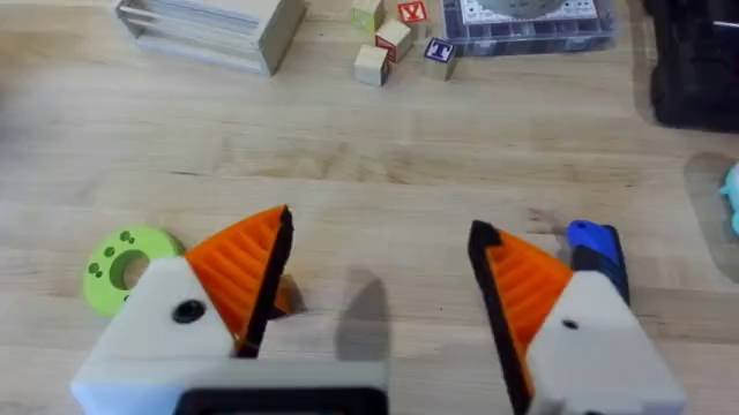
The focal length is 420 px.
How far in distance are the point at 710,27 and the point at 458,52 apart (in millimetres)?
242

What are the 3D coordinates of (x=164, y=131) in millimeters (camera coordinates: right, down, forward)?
(-232, -77, 467)

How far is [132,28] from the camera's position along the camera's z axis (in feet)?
1.626

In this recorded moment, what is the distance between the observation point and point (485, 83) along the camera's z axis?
0.476 metres

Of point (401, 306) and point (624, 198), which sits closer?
point (401, 306)

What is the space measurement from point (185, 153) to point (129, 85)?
123 mm

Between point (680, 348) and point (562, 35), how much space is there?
33.0cm

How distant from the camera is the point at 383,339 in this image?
0.377 metres

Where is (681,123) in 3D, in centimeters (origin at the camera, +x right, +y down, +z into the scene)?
(32.0, -8.1, 43.9)

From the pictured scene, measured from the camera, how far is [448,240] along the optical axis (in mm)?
409

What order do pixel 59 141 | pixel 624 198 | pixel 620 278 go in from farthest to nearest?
pixel 59 141 → pixel 624 198 → pixel 620 278

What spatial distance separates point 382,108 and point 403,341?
247 millimetres

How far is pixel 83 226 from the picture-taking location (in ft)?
1.404

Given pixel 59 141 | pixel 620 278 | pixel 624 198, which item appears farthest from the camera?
pixel 59 141

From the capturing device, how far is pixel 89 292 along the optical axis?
0.384 m

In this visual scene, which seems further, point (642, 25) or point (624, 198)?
point (642, 25)

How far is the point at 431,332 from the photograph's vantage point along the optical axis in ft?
1.240

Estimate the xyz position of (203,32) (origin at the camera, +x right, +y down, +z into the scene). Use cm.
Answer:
(-19.8, -19.6, 49.0)

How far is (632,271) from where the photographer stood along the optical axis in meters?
0.392

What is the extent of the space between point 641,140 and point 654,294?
0.163 metres

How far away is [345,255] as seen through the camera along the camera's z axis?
40.8cm

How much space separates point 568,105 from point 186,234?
1.392 feet

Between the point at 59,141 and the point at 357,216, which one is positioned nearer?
the point at 357,216
